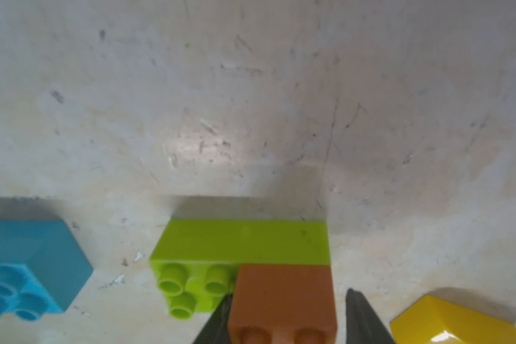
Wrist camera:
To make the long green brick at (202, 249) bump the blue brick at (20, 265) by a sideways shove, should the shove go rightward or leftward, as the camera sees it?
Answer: leftward
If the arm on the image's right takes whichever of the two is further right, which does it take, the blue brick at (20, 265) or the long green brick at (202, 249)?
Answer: the long green brick
